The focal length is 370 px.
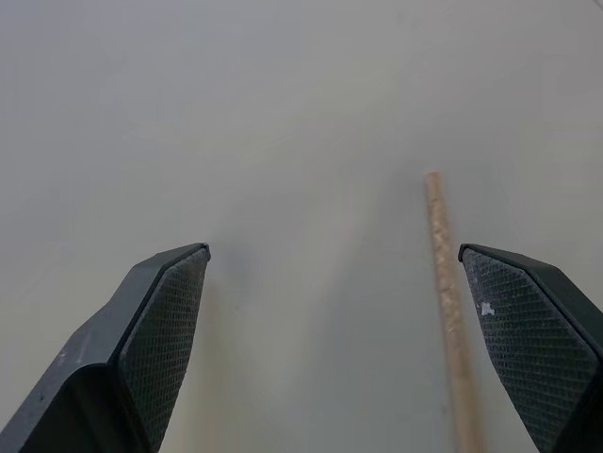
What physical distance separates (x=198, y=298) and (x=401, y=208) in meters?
0.067

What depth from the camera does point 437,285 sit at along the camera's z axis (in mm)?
112

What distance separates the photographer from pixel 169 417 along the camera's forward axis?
0.237 feet

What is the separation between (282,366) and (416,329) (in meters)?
0.040

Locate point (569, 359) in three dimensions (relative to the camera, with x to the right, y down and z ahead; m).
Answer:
(0.044, 0.021, 0.061)

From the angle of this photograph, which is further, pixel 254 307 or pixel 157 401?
pixel 254 307

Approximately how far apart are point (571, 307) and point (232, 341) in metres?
0.078

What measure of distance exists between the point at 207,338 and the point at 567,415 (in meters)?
0.080

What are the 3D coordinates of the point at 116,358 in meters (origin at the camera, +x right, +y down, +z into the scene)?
(-0.028, 0.020, 0.057)

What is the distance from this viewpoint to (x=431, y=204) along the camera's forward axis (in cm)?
11.9

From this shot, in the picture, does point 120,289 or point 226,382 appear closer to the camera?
point 120,289

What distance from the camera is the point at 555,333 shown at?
0.064m

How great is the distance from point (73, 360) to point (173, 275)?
0.083 ft

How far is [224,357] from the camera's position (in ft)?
0.331

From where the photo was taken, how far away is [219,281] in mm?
106

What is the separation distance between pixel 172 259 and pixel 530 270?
0.074 metres

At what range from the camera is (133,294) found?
6.7 cm

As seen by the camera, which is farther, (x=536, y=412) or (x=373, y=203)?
(x=373, y=203)

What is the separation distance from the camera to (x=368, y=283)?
0.111 m

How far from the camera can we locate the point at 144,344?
6.4 cm

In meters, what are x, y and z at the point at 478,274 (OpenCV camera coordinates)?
(0.045, 0.011, 0.094)
